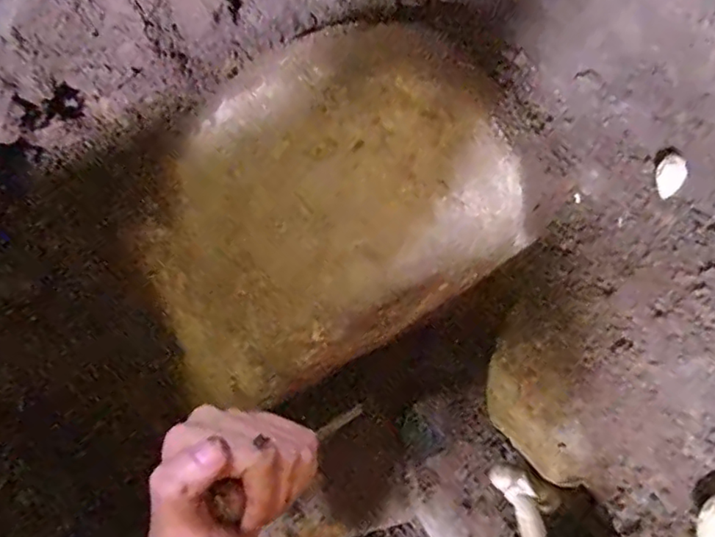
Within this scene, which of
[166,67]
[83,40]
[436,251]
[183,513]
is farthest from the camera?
[166,67]

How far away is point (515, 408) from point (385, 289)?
0.446 feet

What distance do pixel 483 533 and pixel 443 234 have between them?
0.926 feet

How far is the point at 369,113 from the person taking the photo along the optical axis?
34.2 centimetres

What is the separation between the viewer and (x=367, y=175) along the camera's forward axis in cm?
33.7

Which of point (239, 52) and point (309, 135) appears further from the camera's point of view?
point (239, 52)

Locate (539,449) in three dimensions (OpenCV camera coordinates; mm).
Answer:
(125, 124, 398)

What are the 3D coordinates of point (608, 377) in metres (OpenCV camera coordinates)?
(0.169, 0.073, 0.388)

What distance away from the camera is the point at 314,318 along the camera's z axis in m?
0.376

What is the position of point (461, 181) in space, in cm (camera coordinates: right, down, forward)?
(6.2, -5.2, 33.6)

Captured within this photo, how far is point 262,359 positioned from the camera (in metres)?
0.409

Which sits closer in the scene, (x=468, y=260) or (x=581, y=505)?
(x=468, y=260)

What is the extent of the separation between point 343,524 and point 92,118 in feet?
1.300

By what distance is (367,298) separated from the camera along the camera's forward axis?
1.160 ft

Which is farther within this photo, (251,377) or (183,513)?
(251,377)

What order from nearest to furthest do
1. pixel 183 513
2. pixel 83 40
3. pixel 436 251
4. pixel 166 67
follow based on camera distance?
1. pixel 183 513
2. pixel 436 251
3. pixel 83 40
4. pixel 166 67

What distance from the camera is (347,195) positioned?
0.343m

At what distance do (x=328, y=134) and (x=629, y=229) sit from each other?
234 mm

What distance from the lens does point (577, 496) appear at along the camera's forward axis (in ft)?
1.568

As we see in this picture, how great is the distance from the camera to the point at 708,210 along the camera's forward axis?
0.411 meters

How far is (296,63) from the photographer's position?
1.227ft

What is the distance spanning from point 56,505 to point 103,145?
1.024 feet

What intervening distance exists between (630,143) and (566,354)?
0.172 metres
